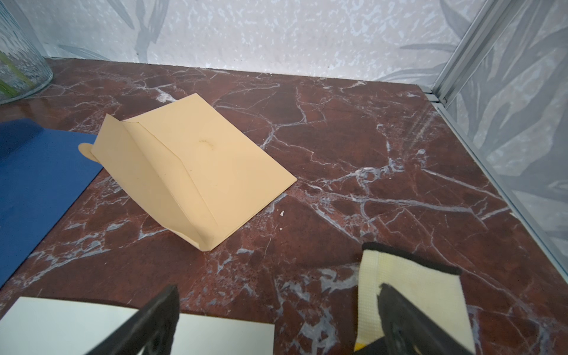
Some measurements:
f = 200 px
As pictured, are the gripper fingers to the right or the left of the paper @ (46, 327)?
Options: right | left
right

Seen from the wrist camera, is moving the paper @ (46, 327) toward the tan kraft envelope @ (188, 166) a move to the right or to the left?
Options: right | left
right

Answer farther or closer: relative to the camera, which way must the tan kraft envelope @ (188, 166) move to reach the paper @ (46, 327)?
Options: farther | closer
closer

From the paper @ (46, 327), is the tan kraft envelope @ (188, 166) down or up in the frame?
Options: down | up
up

